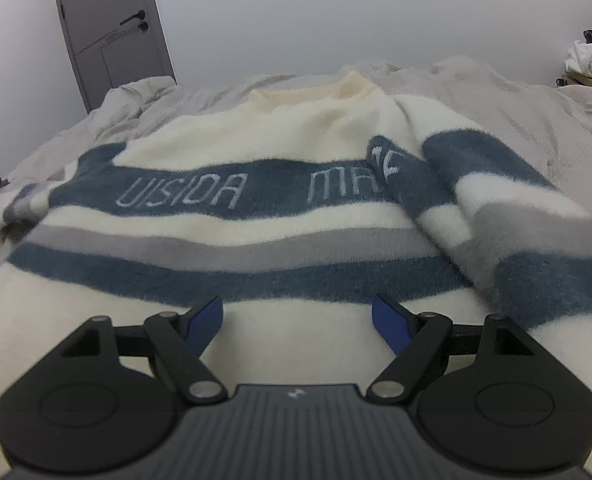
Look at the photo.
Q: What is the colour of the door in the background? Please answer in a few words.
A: Grey
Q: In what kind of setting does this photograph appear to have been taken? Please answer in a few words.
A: Indoors, apparently a bedroom
Q: Please report the distance between the lens and the cream sweater @ <293, 134>. Answer in a sentence.
A: The image puts the cream sweater @ <293, 134> at a depth of 12.5 in.
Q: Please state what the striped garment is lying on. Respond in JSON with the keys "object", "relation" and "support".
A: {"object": "striped garment", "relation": "on", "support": "crumpled cloth"}
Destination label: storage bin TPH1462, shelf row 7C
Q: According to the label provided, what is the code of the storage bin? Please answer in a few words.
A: TPH1462
Q: What's the z-distance of the grey door @ <112, 37> from the camera? Answer in a sentence.
A: The grey door @ <112, 37> appears at a camera distance of 44.5 in.
